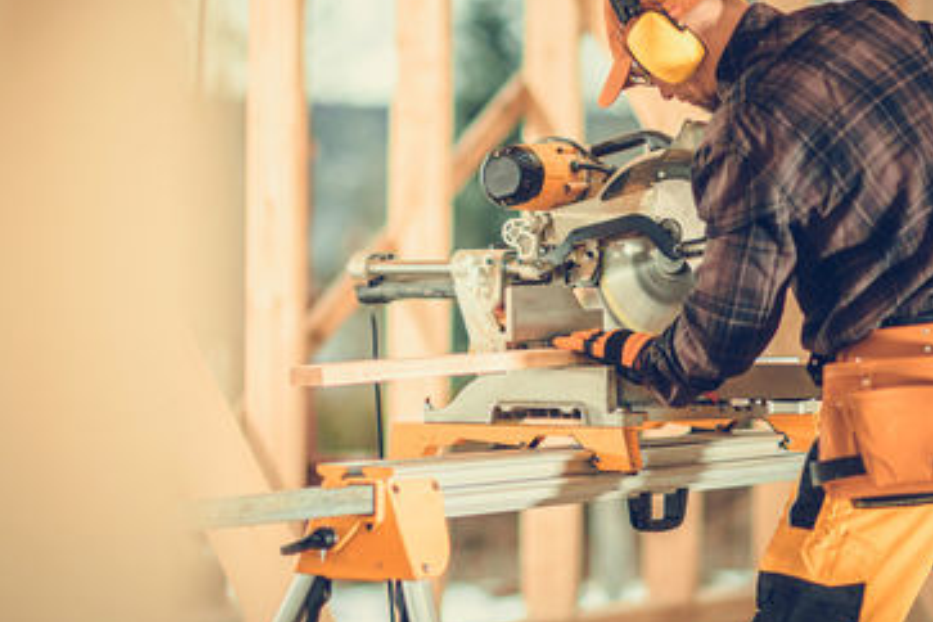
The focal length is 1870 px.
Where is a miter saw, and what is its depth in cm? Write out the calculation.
Position in the image: (577, 284)
Edges: (361, 258), (813, 386)
Apparent size = √((813 - 361)² + (386 - 258)²) = 470 px
Real size ≈ 80.3 cm
Distance from the camera = focal length · real size / apparent size = 1870 · 80.3 / 470 = 319.5 cm
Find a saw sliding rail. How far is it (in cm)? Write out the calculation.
Position in the image: (528, 479)
Edges: (199, 510), (800, 453)
Apparent size = √((800 - 199)² + (510 - 453)²) = 604 px
Real size ≈ 93.4 cm
Distance from the camera = focal length · real size / apparent size = 1870 · 93.4 / 604 = 289.2 cm
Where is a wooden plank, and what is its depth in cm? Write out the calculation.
Position in the image: (427, 366)
Edges: (291, 376), (584, 358)
Apparent size = √((584 - 291)² + (376 - 358)²) = 294 px
Real size ≈ 48.4 cm
Distance from the camera = focal length · real size / apparent size = 1870 · 48.4 / 294 = 307.9 cm
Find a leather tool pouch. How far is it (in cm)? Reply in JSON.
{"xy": [900, 427], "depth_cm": 270.0}
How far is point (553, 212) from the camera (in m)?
3.212
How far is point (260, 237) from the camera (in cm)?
412.4
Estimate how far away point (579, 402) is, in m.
3.018
